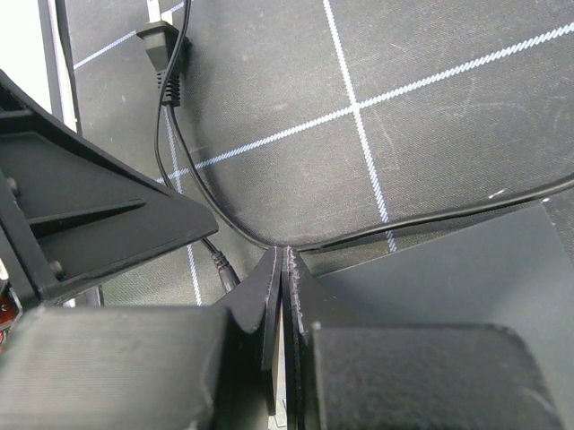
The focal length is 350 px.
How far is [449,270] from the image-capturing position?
0.149 m

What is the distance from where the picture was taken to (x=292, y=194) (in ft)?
0.584

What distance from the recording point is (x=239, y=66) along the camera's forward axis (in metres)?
0.195

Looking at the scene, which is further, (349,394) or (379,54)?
(379,54)

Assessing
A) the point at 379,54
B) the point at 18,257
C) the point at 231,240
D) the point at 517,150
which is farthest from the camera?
the point at 231,240

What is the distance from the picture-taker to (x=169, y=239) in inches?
5.80

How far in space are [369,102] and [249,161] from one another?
68 millimetres

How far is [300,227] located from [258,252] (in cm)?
2.6

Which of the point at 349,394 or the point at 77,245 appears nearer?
the point at 349,394

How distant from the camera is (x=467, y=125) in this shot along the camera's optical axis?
0.150 meters

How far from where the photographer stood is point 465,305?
146 mm

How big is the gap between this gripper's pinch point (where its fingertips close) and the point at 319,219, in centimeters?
3.3

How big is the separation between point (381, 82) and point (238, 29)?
3.52 inches

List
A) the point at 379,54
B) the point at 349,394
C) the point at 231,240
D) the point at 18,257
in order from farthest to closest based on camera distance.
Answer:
the point at 231,240 > the point at 379,54 > the point at 18,257 > the point at 349,394

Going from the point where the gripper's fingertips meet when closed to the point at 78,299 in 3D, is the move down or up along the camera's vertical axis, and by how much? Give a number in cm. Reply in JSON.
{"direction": "down", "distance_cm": 3.9}

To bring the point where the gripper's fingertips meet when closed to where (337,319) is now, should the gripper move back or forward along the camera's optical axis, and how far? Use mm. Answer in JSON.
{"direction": "back", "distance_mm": 74}

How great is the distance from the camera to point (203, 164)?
19.9cm

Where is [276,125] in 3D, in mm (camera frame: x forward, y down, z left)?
(184, -46, 6)

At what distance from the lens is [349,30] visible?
0.172 meters

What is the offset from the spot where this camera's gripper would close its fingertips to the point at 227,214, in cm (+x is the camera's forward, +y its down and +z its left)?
(4.1, -1.8, 3.0)

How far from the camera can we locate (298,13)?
0.183m

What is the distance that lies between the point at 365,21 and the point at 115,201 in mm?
141

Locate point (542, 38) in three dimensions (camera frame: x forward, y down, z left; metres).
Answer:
(0.142, -0.072, -0.103)

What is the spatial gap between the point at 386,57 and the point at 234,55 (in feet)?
0.276

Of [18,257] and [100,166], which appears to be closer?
[18,257]

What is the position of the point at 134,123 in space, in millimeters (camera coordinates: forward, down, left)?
(221, -58, 98)

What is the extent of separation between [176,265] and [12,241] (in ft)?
0.350
